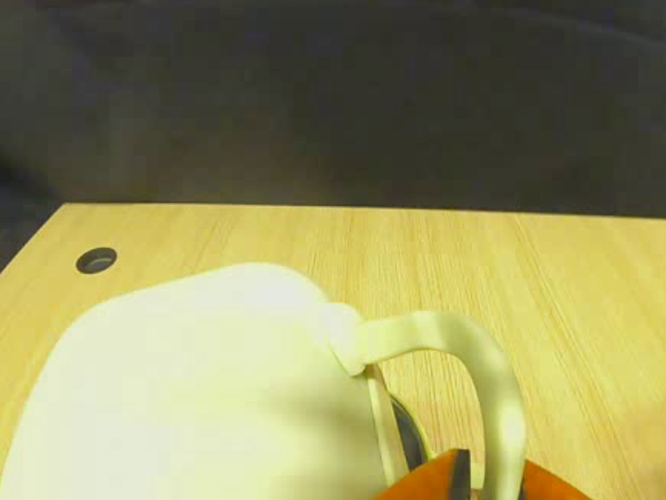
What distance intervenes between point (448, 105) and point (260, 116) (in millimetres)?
228

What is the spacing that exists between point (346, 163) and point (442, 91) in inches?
6.36

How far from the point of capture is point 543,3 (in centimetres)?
43.6

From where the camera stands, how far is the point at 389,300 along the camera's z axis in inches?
21.33

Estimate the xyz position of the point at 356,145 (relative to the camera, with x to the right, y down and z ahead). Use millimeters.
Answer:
(25, -148, 608)

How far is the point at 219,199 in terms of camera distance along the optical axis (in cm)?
67.9

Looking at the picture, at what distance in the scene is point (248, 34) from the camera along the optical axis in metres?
0.503

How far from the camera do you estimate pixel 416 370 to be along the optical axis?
0.442 m

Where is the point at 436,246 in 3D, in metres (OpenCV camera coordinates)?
(0.129, -0.004, 0.611)

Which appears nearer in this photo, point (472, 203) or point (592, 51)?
point (592, 51)

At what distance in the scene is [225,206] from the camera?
2.312 ft

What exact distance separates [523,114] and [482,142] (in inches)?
2.67

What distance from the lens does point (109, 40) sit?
50.5cm

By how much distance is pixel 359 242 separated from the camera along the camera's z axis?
0.625 meters

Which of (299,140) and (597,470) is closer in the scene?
(597,470)

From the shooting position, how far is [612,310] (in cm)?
53.1

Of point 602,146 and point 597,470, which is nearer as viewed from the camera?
point 597,470

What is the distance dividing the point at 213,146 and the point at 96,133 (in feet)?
0.577

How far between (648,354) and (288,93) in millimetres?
552

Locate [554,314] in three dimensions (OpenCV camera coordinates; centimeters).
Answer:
(25.6, 8.8, 52.9)
